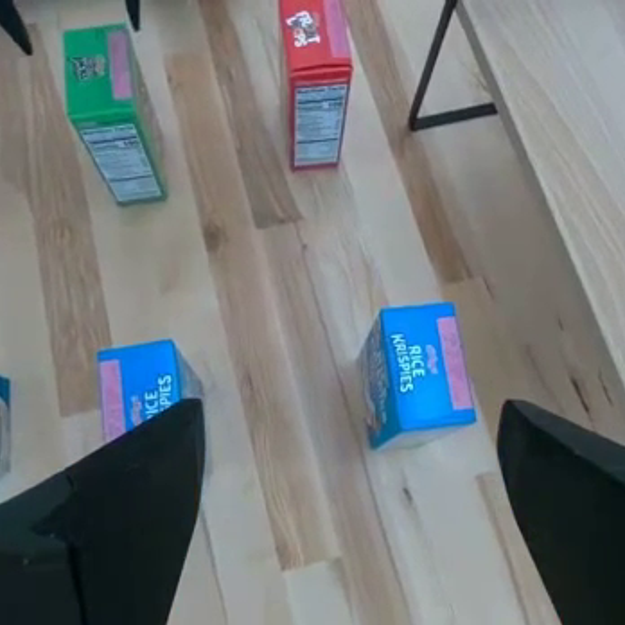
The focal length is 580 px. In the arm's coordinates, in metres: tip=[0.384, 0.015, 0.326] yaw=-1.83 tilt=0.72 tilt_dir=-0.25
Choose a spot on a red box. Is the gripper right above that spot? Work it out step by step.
Red box: pixel (316, 45)
Going straight down, the gripper lands at: (321, 513)
Offset right in the image ≈ -0.003 m
Offset up in the image ≈ 0.294 m
Image right, in the arm's axes = (cos(yaw), sin(yaw)) = (cos(-1.83), sin(-1.83)) = (-0.256, -0.967)
Image up, in the arm's axes = (-sin(yaw), cos(yaw)) = (0.967, -0.256)
Move = offset right × image right + offset up × image up = -0.003 × (-0.256, -0.967) + 0.294 × (0.967, -0.256) = (0.285, -0.072) m
New position = tip + move = (0.384, 0.015) + (0.285, -0.072) = (0.669, -0.057) m
Length of the move = √(0.285² + (-0.072)²) = 0.294 m
Lined up (within 0.02 m)? 0.294 ≥ 0.02, so no
